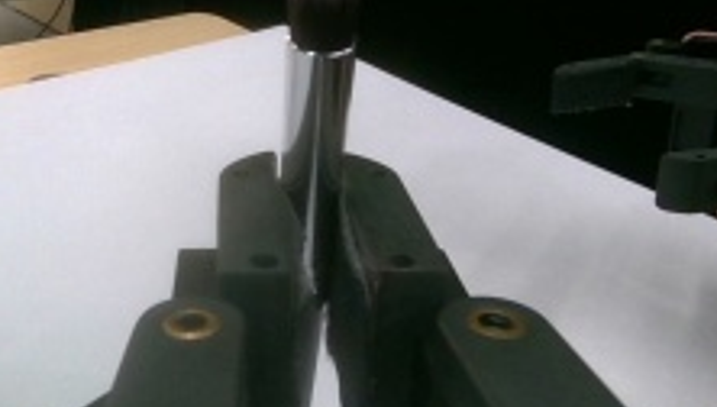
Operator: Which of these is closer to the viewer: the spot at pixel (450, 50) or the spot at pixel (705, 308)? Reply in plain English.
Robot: It's the spot at pixel (705, 308).
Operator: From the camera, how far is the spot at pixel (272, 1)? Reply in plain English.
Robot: Its depth is about 136.4 centimetres.
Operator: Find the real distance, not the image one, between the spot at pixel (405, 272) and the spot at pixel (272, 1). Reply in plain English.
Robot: The distance is about 136.1 centimetres.
